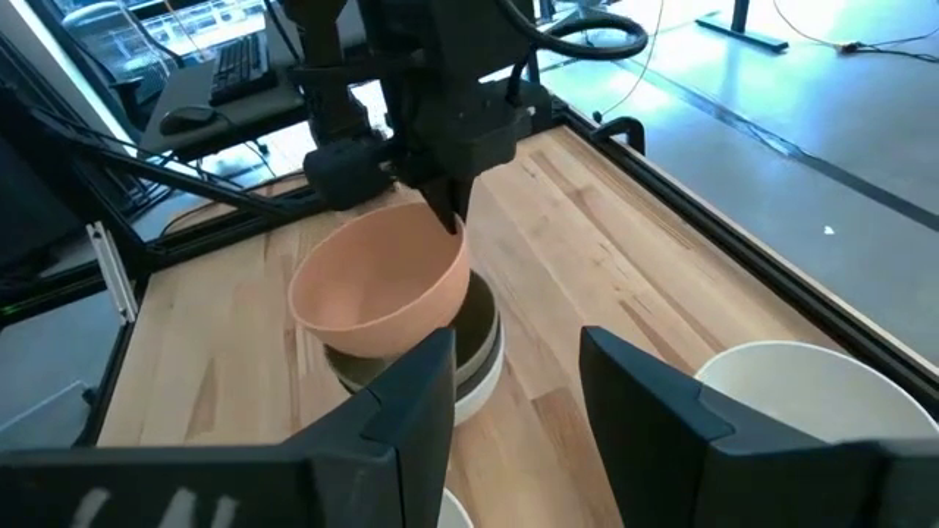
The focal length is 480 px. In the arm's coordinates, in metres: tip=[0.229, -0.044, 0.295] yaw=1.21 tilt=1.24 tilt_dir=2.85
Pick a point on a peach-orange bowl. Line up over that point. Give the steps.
Peach-orange bowl: pixel (379, 283)
Spot straight below the gripper: below the picture
Error right in the picture ≈ -0.142 m
Error up in the picture ≈ 0.253 m
Picture right, in the arm's axes = (cos(yaw), sin(yaw)) = (cos(1.21), sin(1.21)) = (0.353, 0.936)
Picture up, in the arm's axes = (-sin(yaw), cos(yaw)) = (-0.936, 0.353)
Move = error right × picture right + error up × picture up = -0.142 × (0.353, 0.936) + 0.253 × (-0.936, 0.353) = (-0.287, -0.044) m
New position = tip + move = (0.229, -0.044) + (-0.287, -0.044) = (-0.058, -0.088) m
Distance to move = √((-0.287)² + (-0.044)²) = 0.290 m
Lined up to begin with (within 0.02 m)? 0.290 ≥ 0.02, so no
